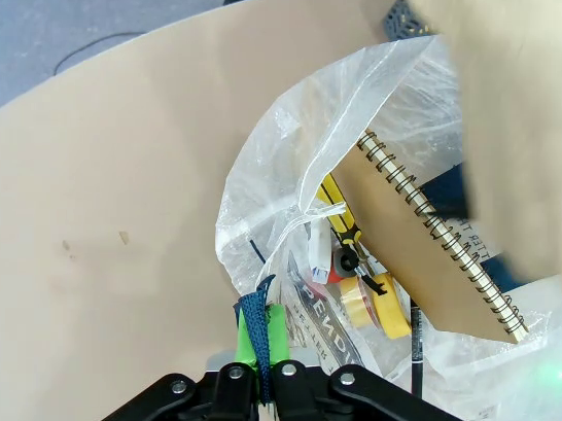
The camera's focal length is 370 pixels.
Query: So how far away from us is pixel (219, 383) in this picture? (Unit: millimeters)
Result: 97 millimeters
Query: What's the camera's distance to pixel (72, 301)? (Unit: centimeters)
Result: 30.5 centimeters
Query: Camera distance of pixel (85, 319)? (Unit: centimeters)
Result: 30.6 centimeters
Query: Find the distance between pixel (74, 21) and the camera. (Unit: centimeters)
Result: 117.0 centimeters
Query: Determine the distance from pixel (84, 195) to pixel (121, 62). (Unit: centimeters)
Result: 14.2 centimeters
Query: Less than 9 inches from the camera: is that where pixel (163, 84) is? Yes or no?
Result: No
